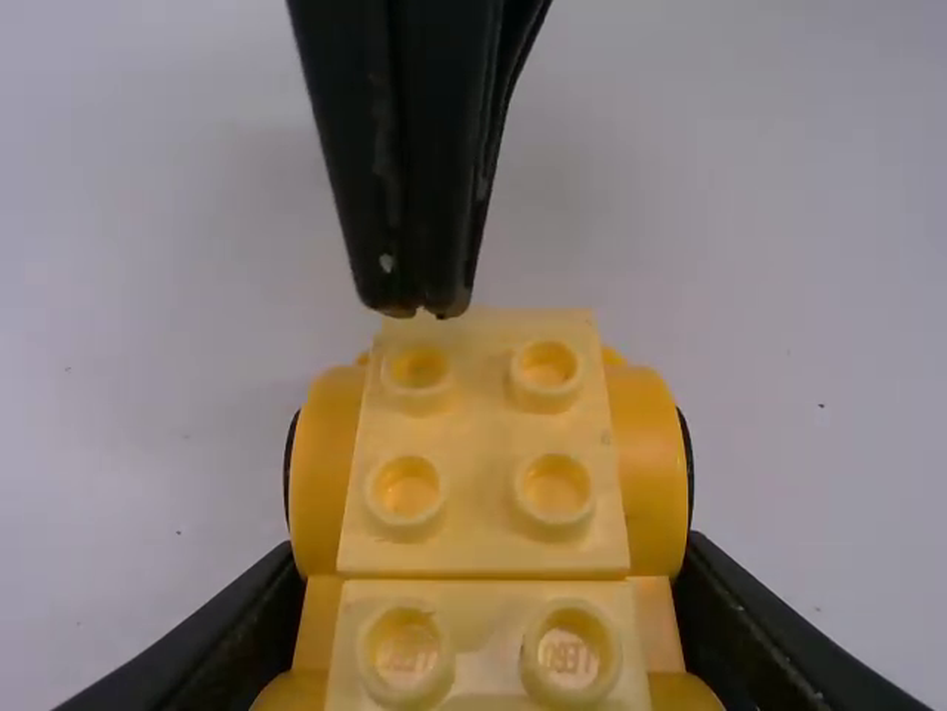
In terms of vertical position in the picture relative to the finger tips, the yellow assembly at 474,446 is further up.
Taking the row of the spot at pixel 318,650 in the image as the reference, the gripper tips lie above it.
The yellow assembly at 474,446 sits 0.033 m from the gripper's fingertips.
